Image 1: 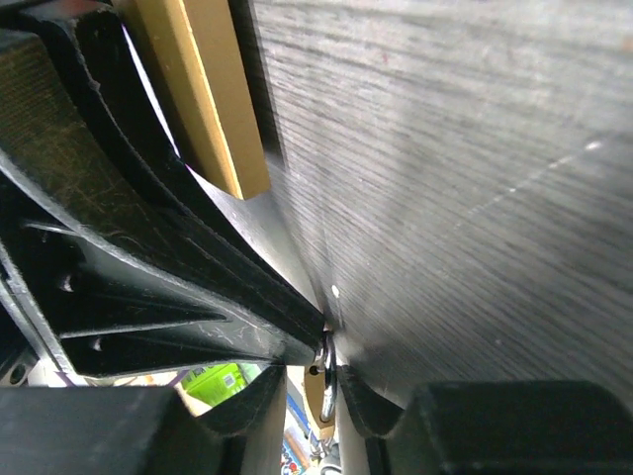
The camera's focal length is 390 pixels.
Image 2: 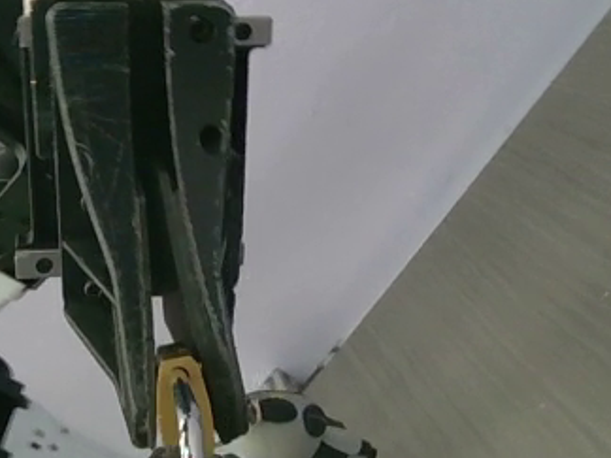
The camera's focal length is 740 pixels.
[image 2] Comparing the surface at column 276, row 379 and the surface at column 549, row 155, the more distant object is the surface at column 276, row 379.
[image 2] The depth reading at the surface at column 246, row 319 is 816 mm.
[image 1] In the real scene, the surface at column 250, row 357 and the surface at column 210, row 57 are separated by 93 mm, point to point.
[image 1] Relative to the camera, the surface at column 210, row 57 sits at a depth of 77 mm.
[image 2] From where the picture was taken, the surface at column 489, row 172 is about 675 mm away.
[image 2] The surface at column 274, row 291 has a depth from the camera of 812 mm.
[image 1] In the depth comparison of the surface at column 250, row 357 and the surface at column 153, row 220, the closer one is the surface at column 153, row 220.
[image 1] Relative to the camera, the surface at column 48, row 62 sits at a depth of 68 mm.
